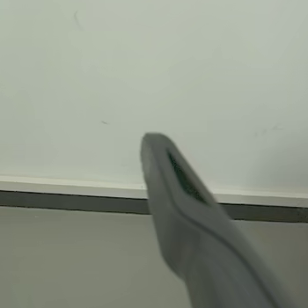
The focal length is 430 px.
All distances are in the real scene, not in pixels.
[INFO] distance the spot at (265,2) to the spot at (26,13): 36 cm
[INFO] est. distance the spot at (3,222) to the spot at (52,156): 16 cm
[INFO] the spot at (52,156) range from camera: 76 cm
[INFO] sensor-to-spot at (15,177) distance: 77 cm
